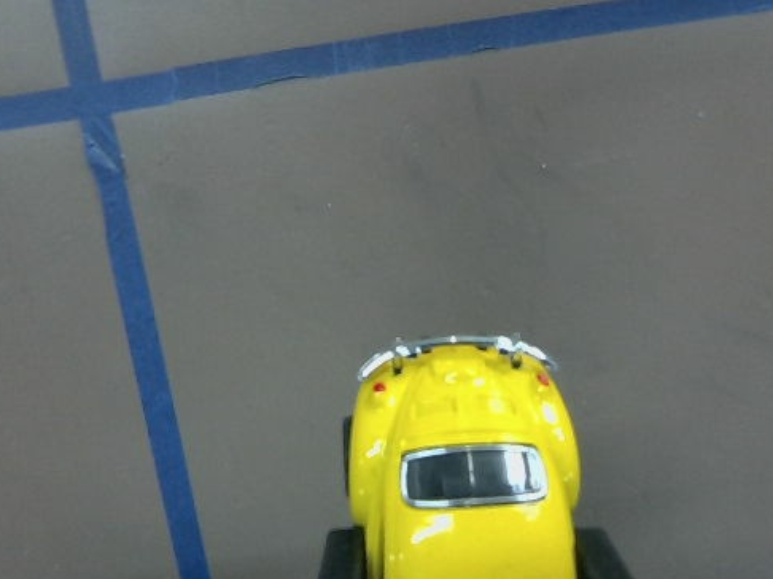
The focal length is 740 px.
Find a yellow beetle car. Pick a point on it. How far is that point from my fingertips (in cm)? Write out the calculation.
Where the fingertips would meet: at (468, 577), depth ≈ 16.0 cm
Yellow beetle car: at (463, 473), depth ≈ 14.0 cm
Ahead = object depth − fingertip depth = 14.0 − 16.0 = -2.0 cm
Right of the fingertips ≈ -0.2 cm
Down from the fingertips ≈ -2.7 cm
Straight-line distance = √(ahead² + right² + down²) = √((-2.0)² + (-0.2)² + (-2.7)²) = 3.4 cm
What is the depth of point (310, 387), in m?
0.244
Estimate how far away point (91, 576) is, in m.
0.246
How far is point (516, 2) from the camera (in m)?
0.235
